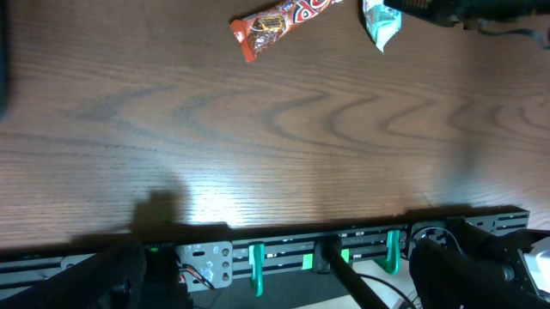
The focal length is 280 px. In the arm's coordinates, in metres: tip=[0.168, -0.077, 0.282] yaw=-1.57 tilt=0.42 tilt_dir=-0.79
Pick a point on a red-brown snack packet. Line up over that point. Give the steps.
Red-brown snack packet: pixel (260, 29)
Where the gripper would land: (208, 145)
Error right in the image: about 0.066 m
Error up in the image: about 0.148 m
Image right, in the arm's axes = (cos(yaw), sin(yaw)) = (cos(-1.57), sin(-1.57)) = (0.001, -1.000)
Image up, in the arm's axes = (-sin(yaw), cos(yaw)) = (1.000, 0.001)
Move = error right * image right + error up * image up = 0.066 * (0.001, -1.000) + 0.148 * (1.000, 0.001) = (0.148, -0.066) m
Target = tip + move = (0.168, -0.077) + (0.148, -0.066) = (0.316, -0.143) m
Distance to move = sqrt(0.148^2 + (-0.066)^2) = 0.162 m
Lined up already (within 0.02 m)? 0.162 >= 0.02, so no
